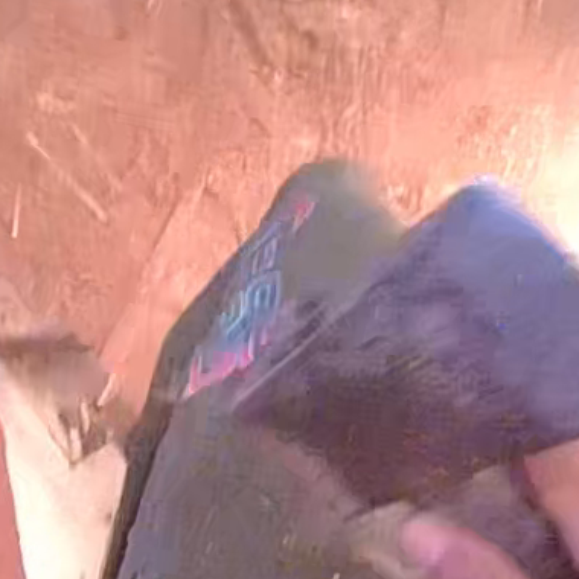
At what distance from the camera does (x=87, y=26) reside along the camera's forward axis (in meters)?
1.374

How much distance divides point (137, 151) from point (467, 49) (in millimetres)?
514

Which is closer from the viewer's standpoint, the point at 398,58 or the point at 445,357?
the point at 445,357

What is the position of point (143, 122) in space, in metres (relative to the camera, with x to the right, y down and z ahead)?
(-0.205, -0.230, 1.313)

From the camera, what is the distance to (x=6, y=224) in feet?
4.083

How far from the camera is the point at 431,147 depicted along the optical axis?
1347 mm

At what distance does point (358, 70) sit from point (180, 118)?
26.5 centimetres

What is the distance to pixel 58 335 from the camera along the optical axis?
20.52 inches

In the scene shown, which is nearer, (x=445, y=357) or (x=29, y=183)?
(x=445, y=357)

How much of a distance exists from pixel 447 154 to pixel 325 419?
1153 mm

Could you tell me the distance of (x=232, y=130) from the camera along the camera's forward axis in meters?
1.320

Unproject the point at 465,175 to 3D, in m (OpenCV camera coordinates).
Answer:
(0.252, -0.159, 1.334)

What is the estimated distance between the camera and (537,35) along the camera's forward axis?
56.58 inches

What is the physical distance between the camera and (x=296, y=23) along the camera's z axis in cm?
136.3

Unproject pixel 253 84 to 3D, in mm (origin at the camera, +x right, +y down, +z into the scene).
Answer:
(-52, -288, 1343)

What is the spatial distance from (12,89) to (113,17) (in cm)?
18.0

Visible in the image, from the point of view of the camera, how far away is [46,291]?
48.49 inches

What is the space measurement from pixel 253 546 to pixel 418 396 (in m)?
0.193

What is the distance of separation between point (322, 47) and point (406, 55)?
12.8 cm

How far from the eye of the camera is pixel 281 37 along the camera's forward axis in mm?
1362

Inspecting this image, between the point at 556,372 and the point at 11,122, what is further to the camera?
the point at 11,122
